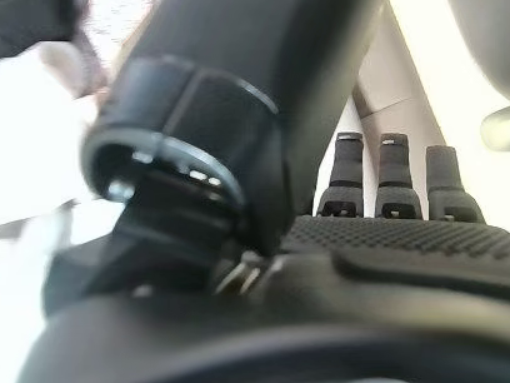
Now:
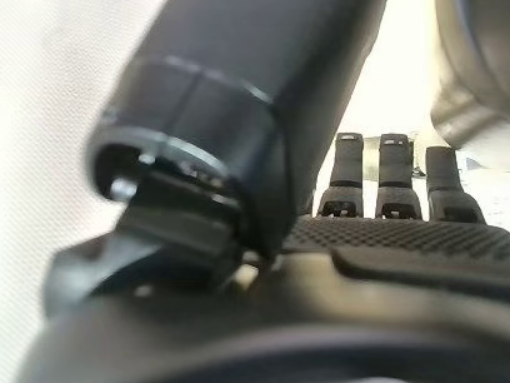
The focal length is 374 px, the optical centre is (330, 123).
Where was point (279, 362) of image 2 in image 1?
on the gripper
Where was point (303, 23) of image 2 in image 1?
moved
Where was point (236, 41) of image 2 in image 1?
moved
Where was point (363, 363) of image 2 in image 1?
on the gripper
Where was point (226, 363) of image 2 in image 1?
on the gripper
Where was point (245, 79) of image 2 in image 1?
moved
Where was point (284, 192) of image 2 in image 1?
on the gripper
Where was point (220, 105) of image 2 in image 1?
moved
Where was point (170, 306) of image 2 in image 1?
on the gripper
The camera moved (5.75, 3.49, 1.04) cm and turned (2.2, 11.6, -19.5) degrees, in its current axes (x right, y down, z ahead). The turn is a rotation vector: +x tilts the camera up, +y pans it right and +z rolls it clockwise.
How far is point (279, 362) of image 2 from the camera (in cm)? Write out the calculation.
Same point in image 1: it moves with the camera, so can't triangulate
Depth by eye ≈ 4.0 cm
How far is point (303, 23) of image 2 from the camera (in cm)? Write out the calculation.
Same point in image 1: it moved, so can't triangulate
Depth by eye ≈ 5.6 cm
